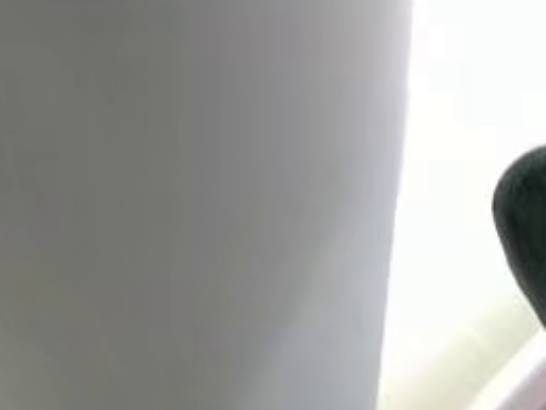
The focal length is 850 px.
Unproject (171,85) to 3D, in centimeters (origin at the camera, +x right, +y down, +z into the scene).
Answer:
(-1.0, -1.2, 8.1)

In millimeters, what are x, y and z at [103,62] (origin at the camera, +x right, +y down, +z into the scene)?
(-15, -13, 75)

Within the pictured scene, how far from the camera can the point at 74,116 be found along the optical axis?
74 millimetres

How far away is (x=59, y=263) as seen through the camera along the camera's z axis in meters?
0.077

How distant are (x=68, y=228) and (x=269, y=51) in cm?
3.2

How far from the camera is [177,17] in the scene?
81 millimetres

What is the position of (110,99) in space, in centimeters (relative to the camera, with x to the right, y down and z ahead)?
(-1.5, -1.0, 7.6)

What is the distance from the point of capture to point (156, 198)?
0.265 feet

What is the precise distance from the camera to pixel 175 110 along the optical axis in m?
0.082

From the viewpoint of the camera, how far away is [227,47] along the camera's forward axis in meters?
0.088

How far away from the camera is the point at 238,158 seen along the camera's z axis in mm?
89

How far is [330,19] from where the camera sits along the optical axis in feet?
0.344

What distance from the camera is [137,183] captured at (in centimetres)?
7.9
